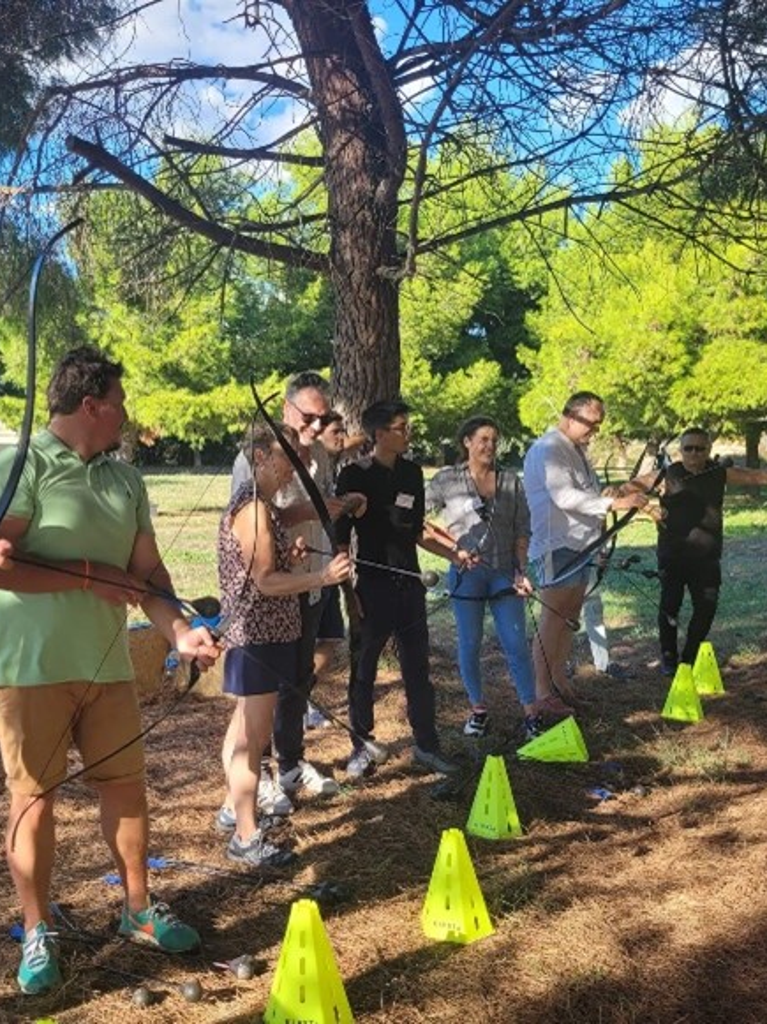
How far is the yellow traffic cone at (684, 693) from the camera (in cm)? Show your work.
Opposite edges: (682, 663), (682, 723)
Actual size: about 32.4 cm
Size in the image = 723 - 663 = 60 px
Focal length: about 1060 px
Depth = focal length * actual size / size in the image = 1060 * 32.4 / 60 = 572.4 cm
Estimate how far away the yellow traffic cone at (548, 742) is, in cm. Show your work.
Opposite edges: (516, 752), (588, 752)
Actual size: about 33.7 cm
Size in the image = 588 - 516 = 72 px
Depth = focal length * actual size / size in the image = 1060 * 33.7 / 72 = 496.1 cm
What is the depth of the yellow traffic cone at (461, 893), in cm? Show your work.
Opposite edges: (443, 831), (479, 940)
Actual size: about 35.5 cm
Size in the image = sqrt((479 - 443)^2 + (940 - 831)^2) = 115 px
Depth = focal length * actual size / size in the image = 1060 * 35.5 / 115 = 327.2 cm
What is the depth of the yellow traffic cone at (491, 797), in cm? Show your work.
Opposite edges: (488, 755), (509, 839)
Actual size: about 33.6 cm
Size in the image = sqrt((509 - 488)^2 + (839 - 755)^2) = 87 px
Depth = focal length * actual size / size in the image = 1060 * 33.6 / 87 = 409.4 cm
